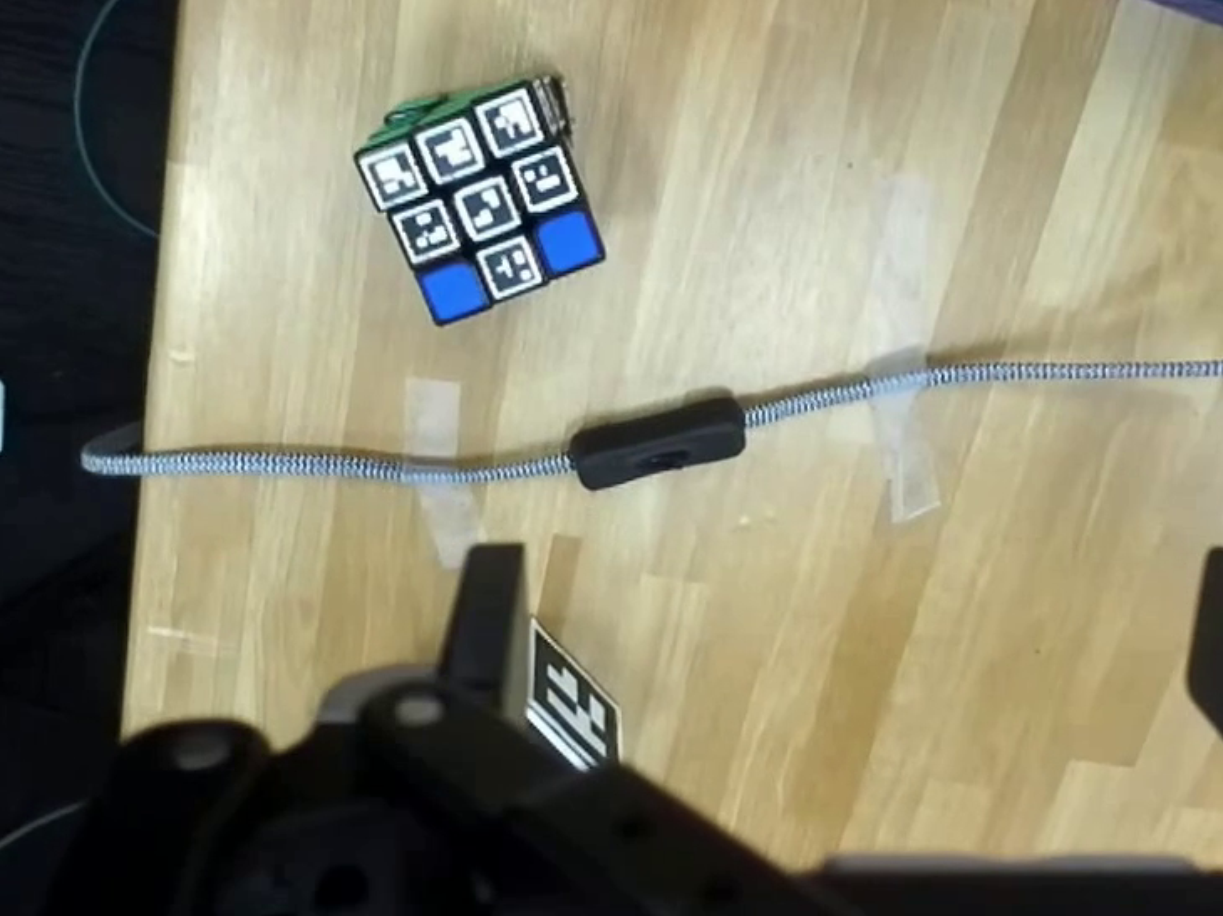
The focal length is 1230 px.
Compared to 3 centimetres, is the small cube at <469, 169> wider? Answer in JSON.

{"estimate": true}

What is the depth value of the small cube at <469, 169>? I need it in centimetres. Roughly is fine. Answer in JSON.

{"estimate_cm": 34}

